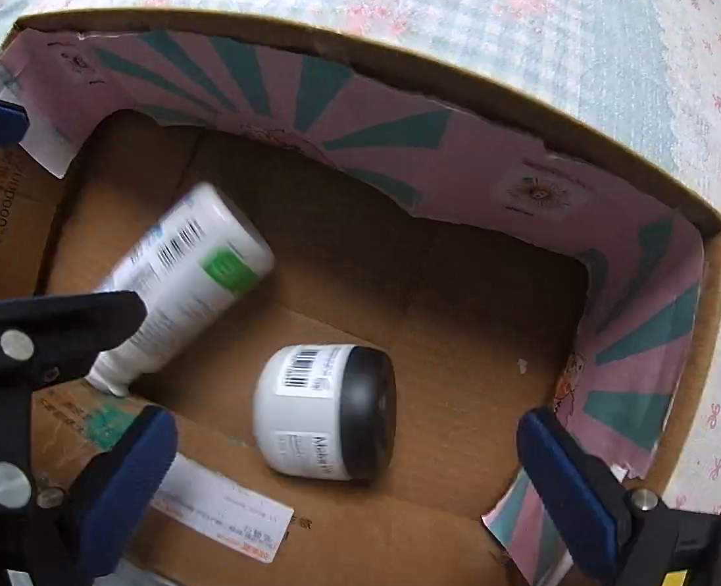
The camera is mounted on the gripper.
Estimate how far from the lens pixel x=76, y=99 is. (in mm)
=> 167 millimeters
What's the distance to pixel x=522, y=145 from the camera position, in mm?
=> 105 millimeters
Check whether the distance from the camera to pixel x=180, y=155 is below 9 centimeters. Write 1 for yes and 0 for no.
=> 0
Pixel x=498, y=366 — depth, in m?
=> 0.181 meters
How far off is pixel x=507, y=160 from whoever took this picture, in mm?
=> 115 millimeters
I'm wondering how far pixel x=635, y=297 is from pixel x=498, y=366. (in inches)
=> 2.9 inches
